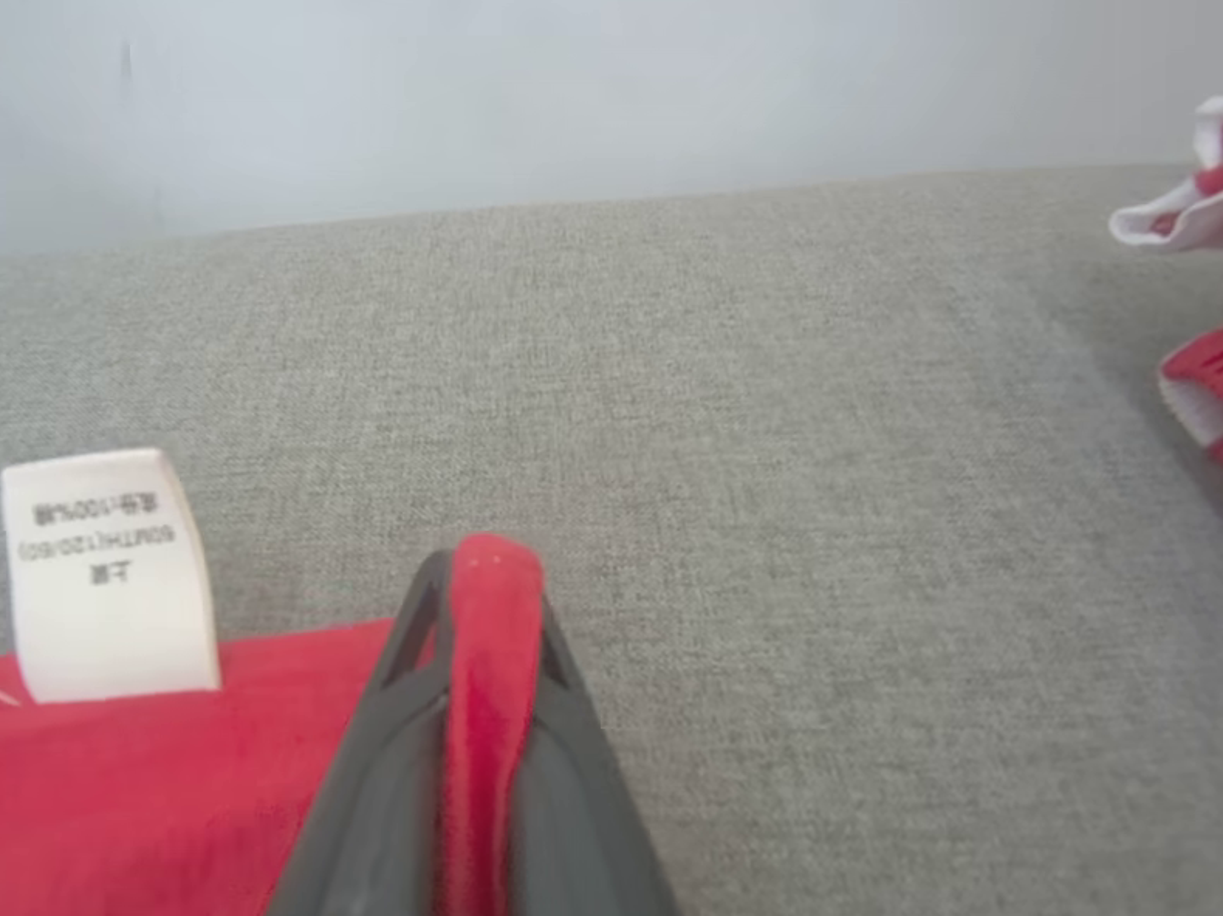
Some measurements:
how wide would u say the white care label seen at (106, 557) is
1.1 inches

